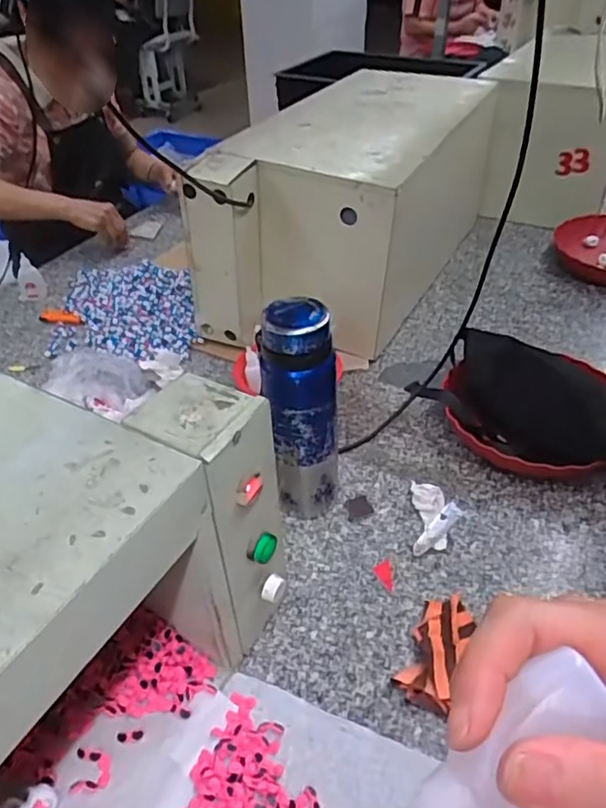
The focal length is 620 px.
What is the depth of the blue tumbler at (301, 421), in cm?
68.9
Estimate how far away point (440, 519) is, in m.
0.73
